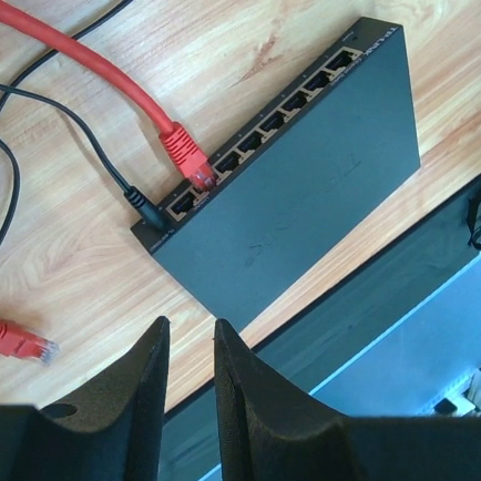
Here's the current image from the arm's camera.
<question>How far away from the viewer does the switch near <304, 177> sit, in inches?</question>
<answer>That's 8.8 inches.</answer>
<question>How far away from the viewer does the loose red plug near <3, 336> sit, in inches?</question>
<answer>That's 7.9 inches.</answer>
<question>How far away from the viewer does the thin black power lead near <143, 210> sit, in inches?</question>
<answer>That's 7.6 inches.</answer>
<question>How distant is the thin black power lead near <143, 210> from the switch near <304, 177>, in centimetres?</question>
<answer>That's roughly 8.7 centimetres.</answer>
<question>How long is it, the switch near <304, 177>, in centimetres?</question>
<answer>15.7 centimetres, roughly.</answer>
